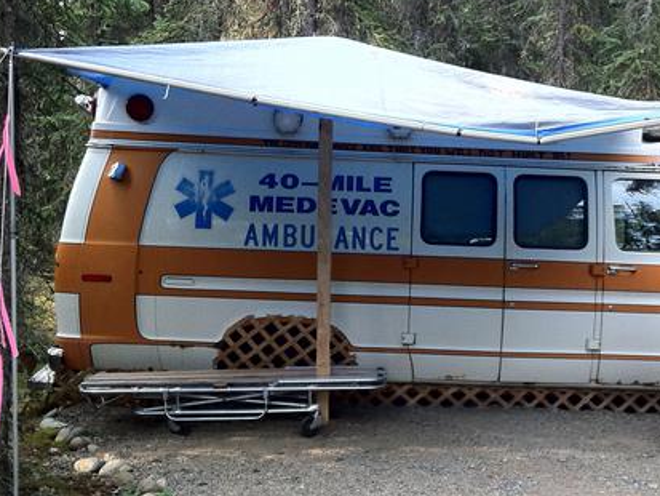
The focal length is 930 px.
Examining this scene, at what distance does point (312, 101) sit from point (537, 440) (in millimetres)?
3236

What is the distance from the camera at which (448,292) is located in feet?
24.9

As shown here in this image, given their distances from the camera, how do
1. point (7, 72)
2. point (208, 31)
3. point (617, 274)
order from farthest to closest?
point (208, 31), point (617, 274), point (7, 72)

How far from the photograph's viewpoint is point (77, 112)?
8.45 meters

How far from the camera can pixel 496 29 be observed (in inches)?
869

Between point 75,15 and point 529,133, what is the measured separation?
317 cm

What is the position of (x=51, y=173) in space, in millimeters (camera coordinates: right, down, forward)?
(-2634, -702, 9274)

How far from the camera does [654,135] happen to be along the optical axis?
7.54 meters

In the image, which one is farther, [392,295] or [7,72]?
[392,295]

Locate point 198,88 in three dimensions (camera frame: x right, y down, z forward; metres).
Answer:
(-0.74, -0.91, 5.48)

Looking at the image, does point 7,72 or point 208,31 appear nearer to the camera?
point 7,72

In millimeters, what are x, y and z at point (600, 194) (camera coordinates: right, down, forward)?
(2262, -452, 7581)

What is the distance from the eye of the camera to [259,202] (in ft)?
25.3

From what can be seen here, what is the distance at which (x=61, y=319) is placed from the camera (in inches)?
302

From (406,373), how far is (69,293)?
9.11 feet

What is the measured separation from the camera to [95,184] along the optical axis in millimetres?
7629

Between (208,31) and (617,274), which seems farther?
(208,31)

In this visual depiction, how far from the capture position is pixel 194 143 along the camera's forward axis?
25.3 feet

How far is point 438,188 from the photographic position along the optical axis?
7707mm

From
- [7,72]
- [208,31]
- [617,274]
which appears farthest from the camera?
[208,31]

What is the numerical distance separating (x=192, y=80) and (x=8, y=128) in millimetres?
1032

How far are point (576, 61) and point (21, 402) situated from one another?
48.4 ft

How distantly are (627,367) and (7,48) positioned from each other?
5223 millimetres
